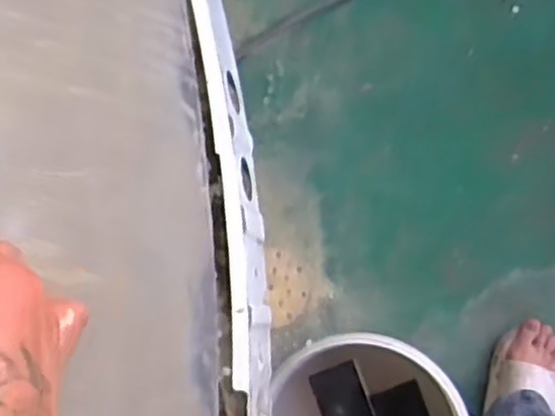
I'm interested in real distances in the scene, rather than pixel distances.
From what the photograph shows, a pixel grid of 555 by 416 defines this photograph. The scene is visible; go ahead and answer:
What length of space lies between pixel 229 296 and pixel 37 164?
0.467 metres

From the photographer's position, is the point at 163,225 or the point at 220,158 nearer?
the point at 163,225

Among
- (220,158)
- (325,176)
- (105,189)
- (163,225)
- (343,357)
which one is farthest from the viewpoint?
(325,176)

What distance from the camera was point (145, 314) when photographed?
39.3 cm

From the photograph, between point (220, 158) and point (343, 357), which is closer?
point (220, 158)

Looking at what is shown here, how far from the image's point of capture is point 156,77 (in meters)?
0.432

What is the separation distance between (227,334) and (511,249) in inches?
25.09

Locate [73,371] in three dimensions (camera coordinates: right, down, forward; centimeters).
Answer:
(-9.3, 7.5, 34.7)

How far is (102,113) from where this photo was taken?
1.253ft

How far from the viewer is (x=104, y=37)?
1.293ft

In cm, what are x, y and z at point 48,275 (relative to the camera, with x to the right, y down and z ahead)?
(-10.1, 3.1, 34.1)

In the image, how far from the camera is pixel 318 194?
131.9 cm

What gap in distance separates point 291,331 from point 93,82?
957 mm

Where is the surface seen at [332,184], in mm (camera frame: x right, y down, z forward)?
(99, -40, 1315)

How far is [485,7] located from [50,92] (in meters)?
1.091

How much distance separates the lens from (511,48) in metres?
1.274

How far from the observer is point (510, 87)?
1.265 metres

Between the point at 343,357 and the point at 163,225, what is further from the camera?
the point at 343,357

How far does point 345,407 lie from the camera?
1.018 meters

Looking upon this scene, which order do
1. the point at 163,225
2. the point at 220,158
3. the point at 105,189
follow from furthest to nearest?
1. the point at 220,158
2. the point at 163,225
3. the point at 105,189

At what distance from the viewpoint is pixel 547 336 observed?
1.171 meters

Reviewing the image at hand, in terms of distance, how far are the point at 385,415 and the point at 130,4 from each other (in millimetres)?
755
